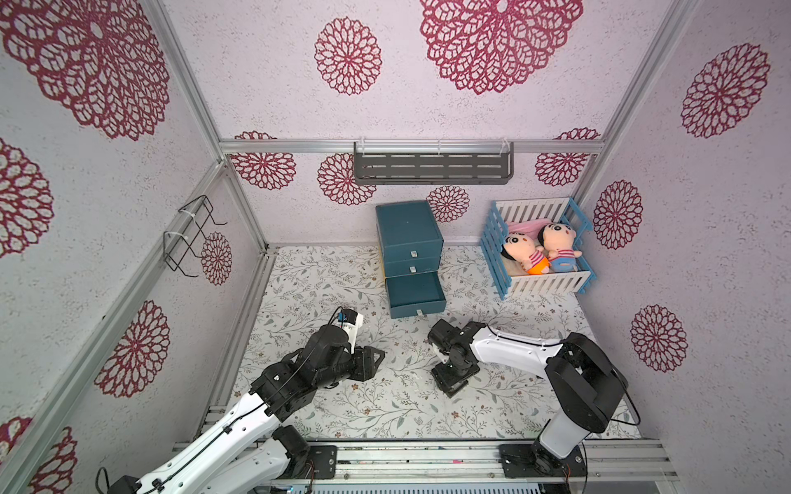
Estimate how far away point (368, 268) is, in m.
1.168
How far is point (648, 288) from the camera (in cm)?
82.3
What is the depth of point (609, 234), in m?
0.975
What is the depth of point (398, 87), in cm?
83.8
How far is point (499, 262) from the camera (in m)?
1.092
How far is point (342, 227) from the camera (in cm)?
122.5
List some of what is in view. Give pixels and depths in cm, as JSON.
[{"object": "pink crib blanket", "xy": [532, 227], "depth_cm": 114.8}, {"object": "aluminium base rail", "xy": [633, 460], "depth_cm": 77.3}, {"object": "plush doll orange shorts", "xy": [533, 258], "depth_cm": 104.2}, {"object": "blue white toy crib", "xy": [532, 245], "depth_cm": 104.9}, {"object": "plush doll blue shorts", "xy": [557, 239], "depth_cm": 104.2}]
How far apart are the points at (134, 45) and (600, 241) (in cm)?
134.9
